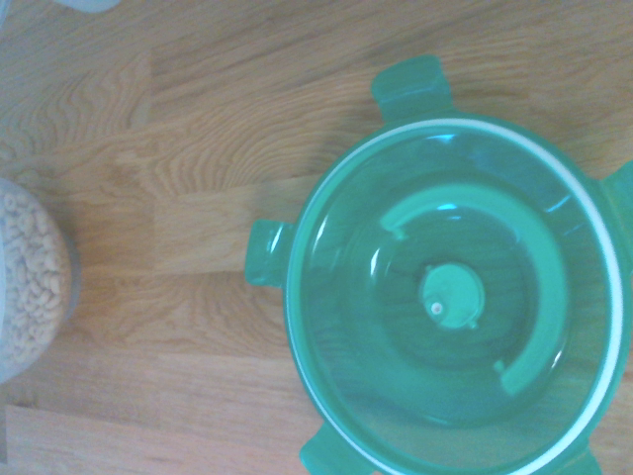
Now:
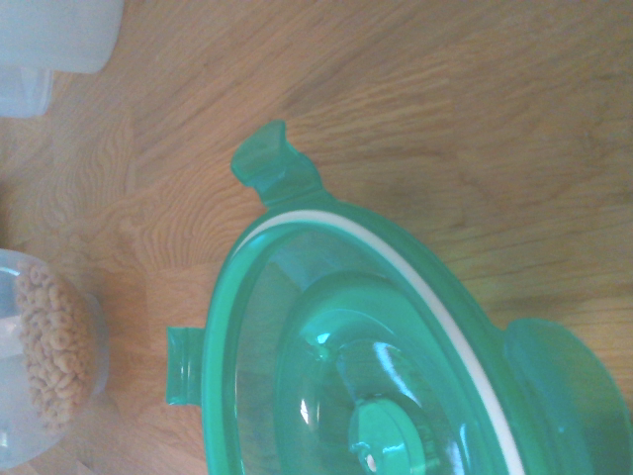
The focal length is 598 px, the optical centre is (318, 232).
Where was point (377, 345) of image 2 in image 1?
[455, 223]
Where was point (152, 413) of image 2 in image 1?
[151, 327]
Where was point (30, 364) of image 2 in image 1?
[22, 281]
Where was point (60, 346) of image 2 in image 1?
[54, 267]
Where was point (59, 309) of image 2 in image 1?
[48, 233]
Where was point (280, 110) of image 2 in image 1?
[359, 60]
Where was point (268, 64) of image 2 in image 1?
[349, 25]
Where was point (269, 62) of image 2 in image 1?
[350, 24]
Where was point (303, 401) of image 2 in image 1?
[371, 274]
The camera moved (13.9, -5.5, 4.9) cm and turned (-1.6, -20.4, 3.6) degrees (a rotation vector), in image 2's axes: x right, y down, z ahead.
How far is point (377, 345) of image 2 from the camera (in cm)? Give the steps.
Match in image 1: (455, 223)
Lens distortion: small
With the camera's turn undone = (455, 223) rotated by (1.6, 20.4, -3.6) degrees = (709, 186)
Shift in x = 709 - 377 = 332 px
Pixels from centre = 709 - 318 = 391 px
Depth = (focal length * move right - pixels from centre * move ahead) / shift = (598 * 13.9 - 391 * 4.9) / 332 = (8312.2 - 1915.9) / 332 = 6396.3 / 332 = 19.3 cm
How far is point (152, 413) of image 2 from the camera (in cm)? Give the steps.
Match in image 1: (151, 327)
Lens distortion: small
With the camera's turn undone = (151, 327) rotated by (1.6, 20.4, -3.6) degrees = (374, 310)
Shift in x = 374 - 152 = 222 px
Pixels from centre = 374 - 318 = 56 px
Depth = (focal length * move right - pixels from centre * move ahead) / shift = (598 * 13.9 - 56 * 4.9) / 222 = (8312.2 - 274.4) / 222 = 8037.8 / 222 = 36.2 cm
